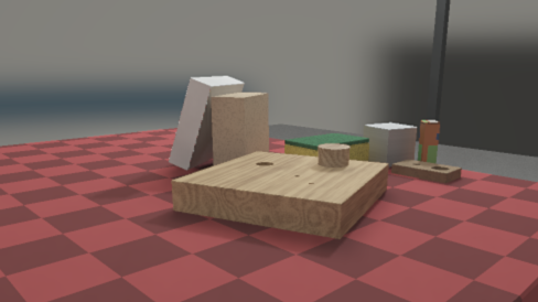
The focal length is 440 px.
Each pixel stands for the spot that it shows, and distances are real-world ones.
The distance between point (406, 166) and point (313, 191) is 23.3cm.
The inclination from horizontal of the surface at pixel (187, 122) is 90 deg.
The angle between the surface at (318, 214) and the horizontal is 90 deg.
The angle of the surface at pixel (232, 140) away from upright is 0 deg.
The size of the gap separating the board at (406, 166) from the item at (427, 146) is 1.6cm.
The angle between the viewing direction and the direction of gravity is 80 deg.
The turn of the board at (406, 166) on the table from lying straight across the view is 46 deg.
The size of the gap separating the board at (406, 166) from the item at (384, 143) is 1.9cm.
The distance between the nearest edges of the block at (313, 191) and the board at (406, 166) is 7.6cm.
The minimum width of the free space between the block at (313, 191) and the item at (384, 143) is 11.9cm.
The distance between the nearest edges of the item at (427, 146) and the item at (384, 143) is 1.1cm.
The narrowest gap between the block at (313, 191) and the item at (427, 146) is 14.0cm.
